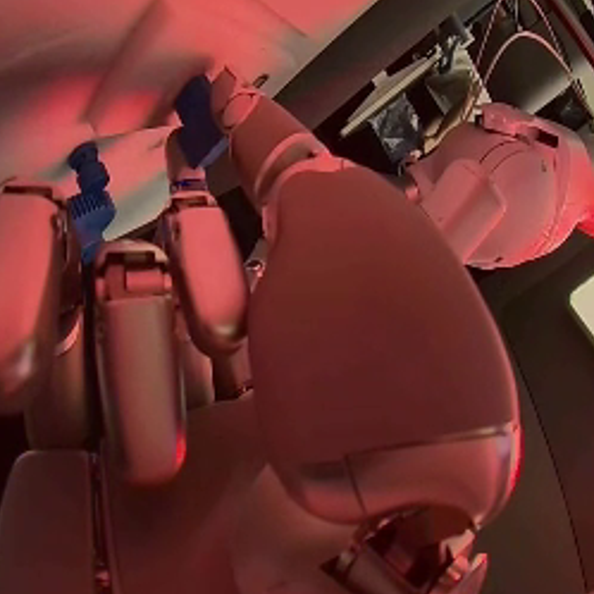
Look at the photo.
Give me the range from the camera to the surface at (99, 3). 54 mm
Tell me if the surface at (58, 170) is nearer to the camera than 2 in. no
